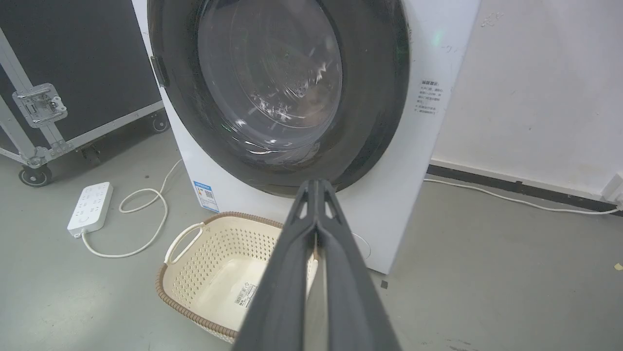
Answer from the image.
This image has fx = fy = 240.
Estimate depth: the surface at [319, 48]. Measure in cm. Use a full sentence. The distance from the camera to the surface at [319, 48] is 38.6 cm.
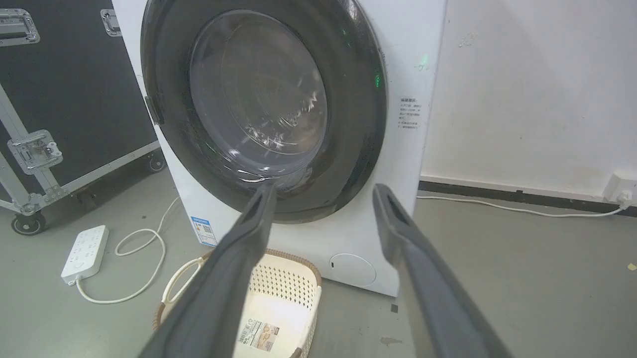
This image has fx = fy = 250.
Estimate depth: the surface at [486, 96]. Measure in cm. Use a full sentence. The distance from the camera to the surface at [486, 96] is 77.1 cm.
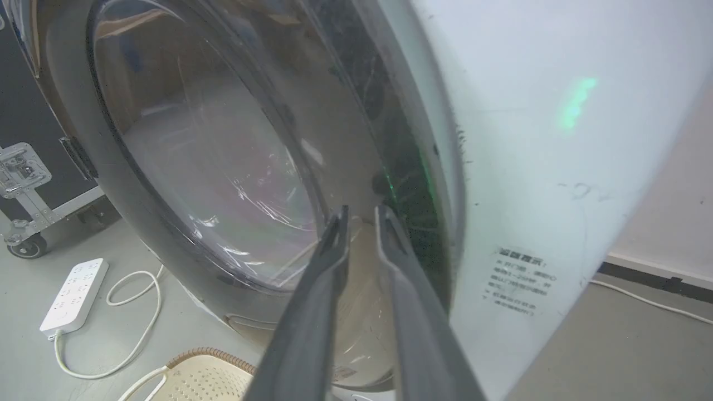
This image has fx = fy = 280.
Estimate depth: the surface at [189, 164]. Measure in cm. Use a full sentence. The distance from the camera to the surface at [189, 164] is 32.7 cm.
